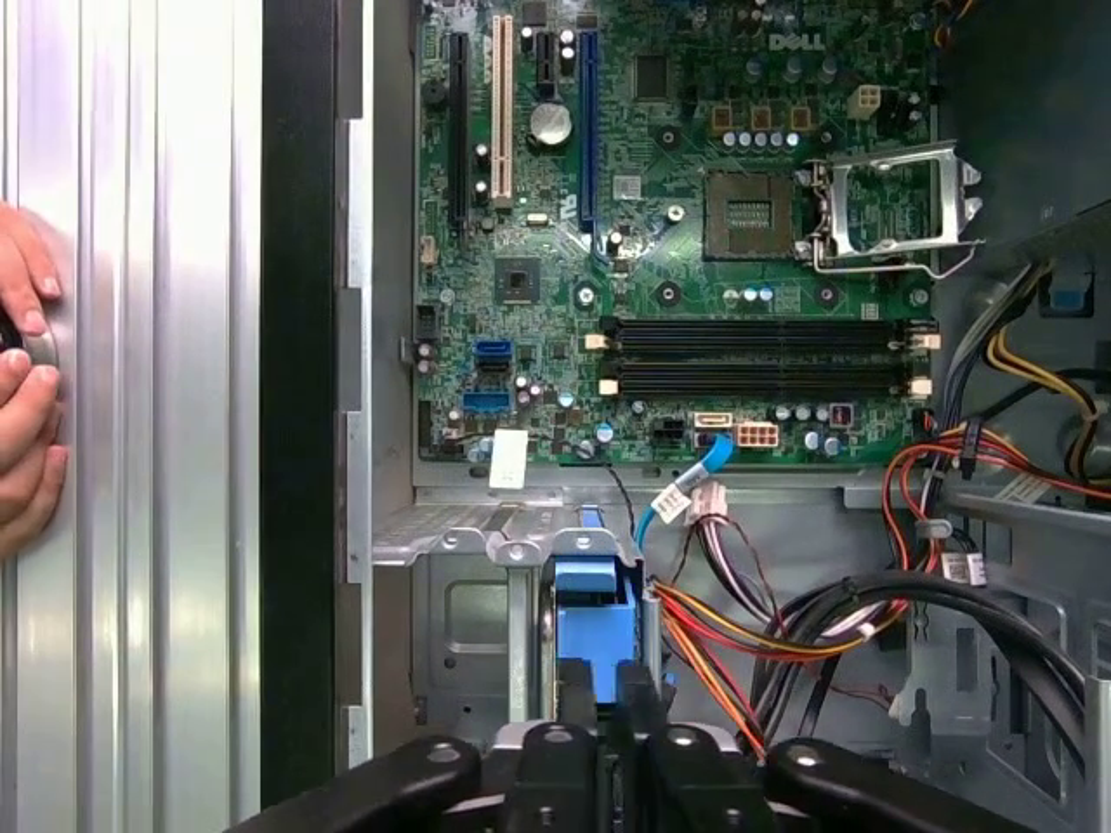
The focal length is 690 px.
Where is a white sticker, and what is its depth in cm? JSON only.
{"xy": [506, 460], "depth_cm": 26.8}
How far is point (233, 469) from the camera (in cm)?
35.1
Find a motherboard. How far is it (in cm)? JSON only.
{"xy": [679, 228], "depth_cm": 32.5}
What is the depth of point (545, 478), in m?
0.329
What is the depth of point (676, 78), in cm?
32.5
